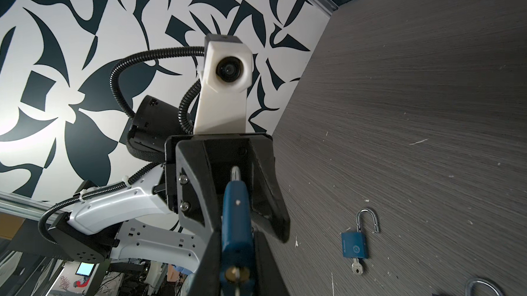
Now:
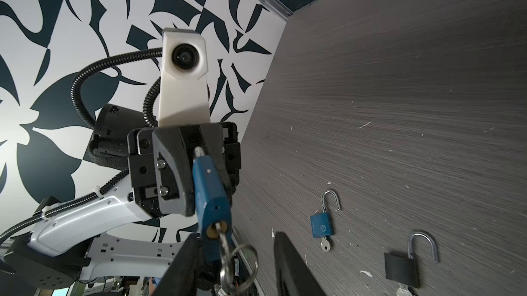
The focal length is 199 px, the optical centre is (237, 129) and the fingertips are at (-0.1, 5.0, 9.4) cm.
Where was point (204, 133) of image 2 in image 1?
[249, 148]
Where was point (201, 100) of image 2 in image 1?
[240, 112]
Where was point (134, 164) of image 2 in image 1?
[170, 172]
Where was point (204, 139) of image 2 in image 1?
[249, 154]
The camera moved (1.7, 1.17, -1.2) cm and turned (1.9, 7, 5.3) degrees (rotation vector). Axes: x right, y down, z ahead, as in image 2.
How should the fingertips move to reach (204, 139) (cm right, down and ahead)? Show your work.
Match in image 1: (249, 154)
Lens distortion: small
With the camera's turn undone = (249, 154) rotated by (-1.9, -7, -5.3) degrees = (227, 161)
Disparity in x = 227 - 204 = 23 px
Pixels from centre = 227 - 237 = -10 px
Depth = (focal length · move right - pixels from centre · move ahead) / disparity = (199 · 1.7 - (-10) · (-1.2)) / 23 = (338.3 - 12) / 23 = 326.3 / 23 = 14.2 cm
Right of the camera = (x - centre x) · depth / focal length = (204 - 237) · 14.2 / 199 = -2.4 cm
Down from the camera = (y - centre y) · depth / focal length = (139 - 129) · 14.2 / 199 = 0.7 cm
From the fingertips = (right, down, depth) - fingertips = (-2.4, 0.7, 14.2) - (-0.1, 5.0, 9.4) = (-2.3, -4.3, 4.8) cm
Between the fingers? no
